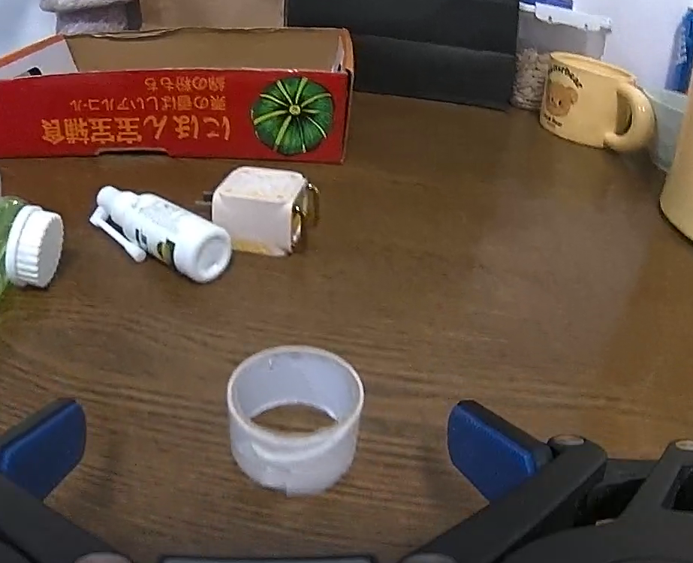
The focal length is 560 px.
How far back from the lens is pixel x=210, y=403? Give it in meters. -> 0.20
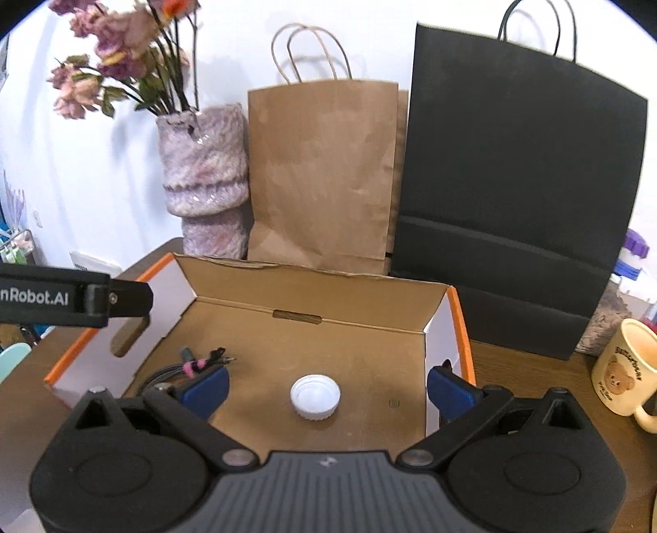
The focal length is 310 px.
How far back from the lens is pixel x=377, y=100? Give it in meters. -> 0.29
